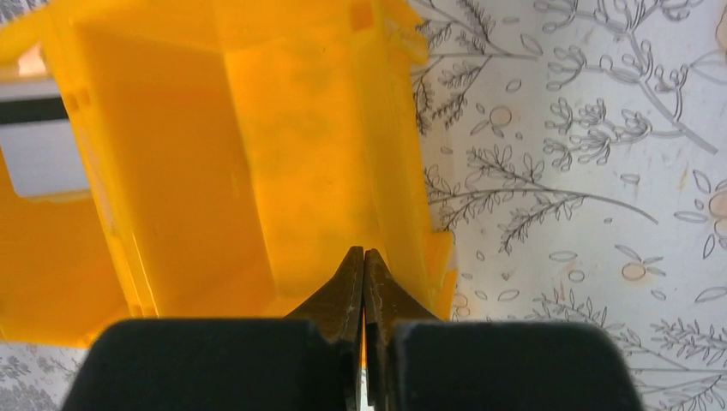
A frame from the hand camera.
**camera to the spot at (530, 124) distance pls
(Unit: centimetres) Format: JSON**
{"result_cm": 15.9}

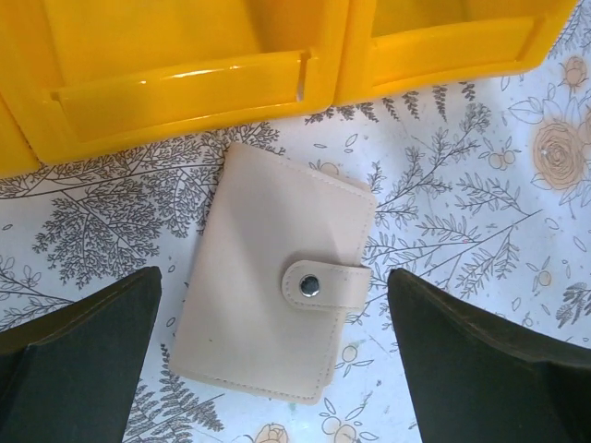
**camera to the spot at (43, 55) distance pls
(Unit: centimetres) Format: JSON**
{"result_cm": 15.6}

